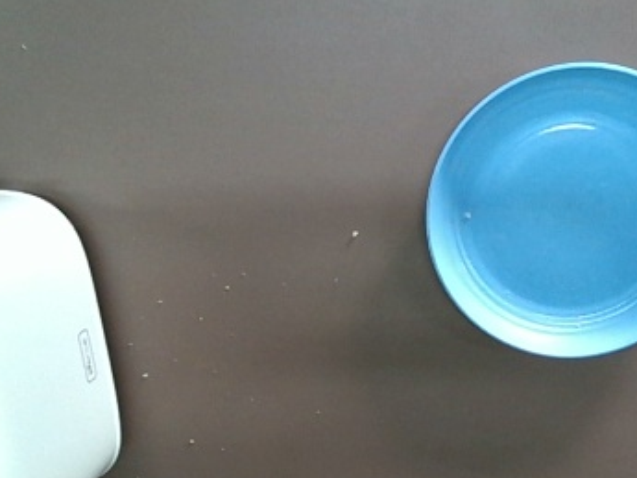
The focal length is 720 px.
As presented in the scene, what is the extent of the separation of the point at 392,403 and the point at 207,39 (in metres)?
0.291

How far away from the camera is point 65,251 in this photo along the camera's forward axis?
510 mm

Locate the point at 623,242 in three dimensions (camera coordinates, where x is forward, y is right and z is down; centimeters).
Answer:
(47.6, 21.0, 0.2)

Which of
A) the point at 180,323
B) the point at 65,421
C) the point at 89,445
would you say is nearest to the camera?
the point at 65,421

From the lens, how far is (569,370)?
0.510 metres

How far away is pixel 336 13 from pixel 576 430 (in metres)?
0.347

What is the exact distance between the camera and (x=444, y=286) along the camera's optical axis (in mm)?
511

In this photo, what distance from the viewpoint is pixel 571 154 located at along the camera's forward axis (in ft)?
1.546

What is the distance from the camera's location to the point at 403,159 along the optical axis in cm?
49.7

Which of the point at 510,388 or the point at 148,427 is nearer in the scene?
the point at 510,388

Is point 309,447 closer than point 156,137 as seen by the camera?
No

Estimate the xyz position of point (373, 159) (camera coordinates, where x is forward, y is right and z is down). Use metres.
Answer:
(0.500, 0.039, -0.054)

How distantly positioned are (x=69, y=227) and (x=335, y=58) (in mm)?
220

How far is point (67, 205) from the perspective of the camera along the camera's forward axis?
0.541m

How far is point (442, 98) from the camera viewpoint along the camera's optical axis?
48.4 cm

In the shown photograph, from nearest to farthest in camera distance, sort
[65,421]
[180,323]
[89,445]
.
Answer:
[65,421] → [89,445] → [180,323]

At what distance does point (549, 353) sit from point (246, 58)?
0.950 feet

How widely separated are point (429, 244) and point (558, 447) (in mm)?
195

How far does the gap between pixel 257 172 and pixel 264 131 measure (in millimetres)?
29

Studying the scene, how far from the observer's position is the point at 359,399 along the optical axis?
54.0 cm

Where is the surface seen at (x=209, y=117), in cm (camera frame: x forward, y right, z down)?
(51.1, -7.4, -8.3)

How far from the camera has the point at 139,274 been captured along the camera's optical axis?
1.788 ft

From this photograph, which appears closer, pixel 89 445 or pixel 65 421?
pixel 65 421
